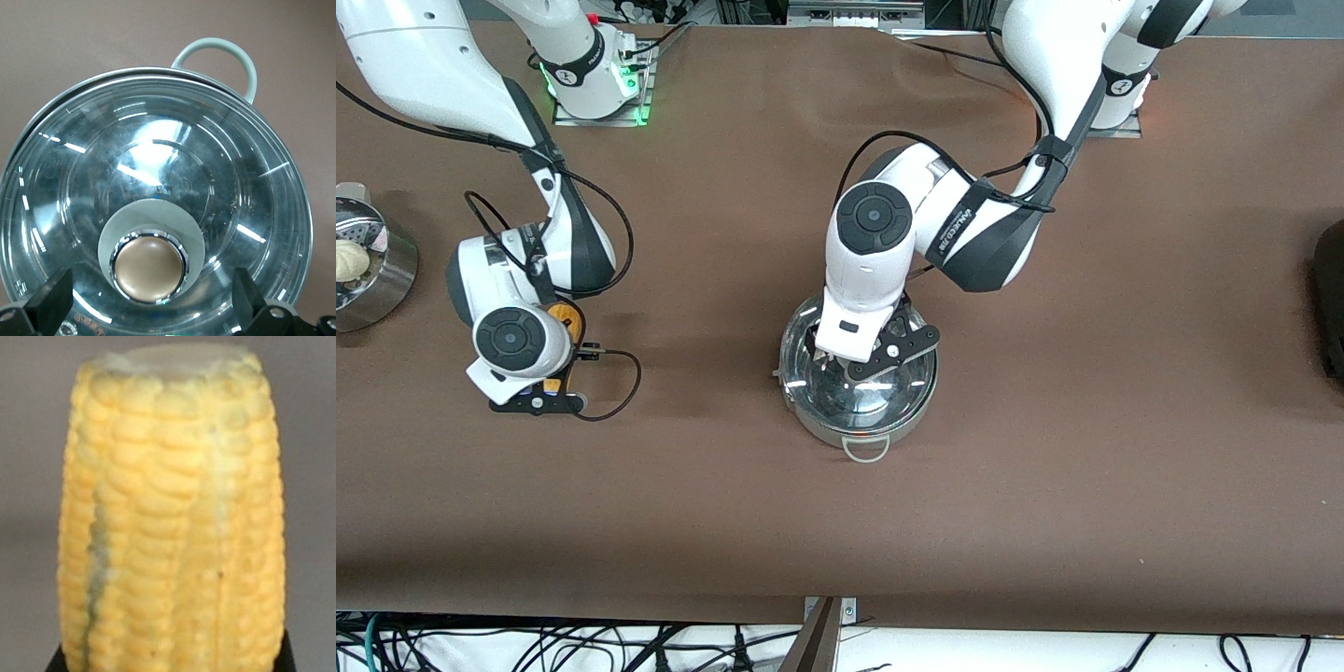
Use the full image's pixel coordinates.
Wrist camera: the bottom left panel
Operator: Depth of the yellow corn seen at column 168, row 561 from the viewer? Report lengths in cm. Digits only.
Robot: 12.9
Operator: i need the depth for the surface at column 237, row 527
Report lengths in cm. Digits only.
Robot: 12.9
Operator: Q: distance between the yellow corn seen at column 168, row 561 and the surface at column 237, row 527? Report lengths in cm. Digits only.
Robot: 1.5
Operator: i need the depth for the surface at column 189, row 632
Report lengths in cm. Digits only.
Robot: 13.4
Operator: distance from camera to the surface at column 235, row 529? Report lengths in cm. Digits only.
Robot: 12.9
Operator: Need depth of the surface at column 100, row 539 from the camera. Report lengths in cm. Digits only.
Robot: 13.4
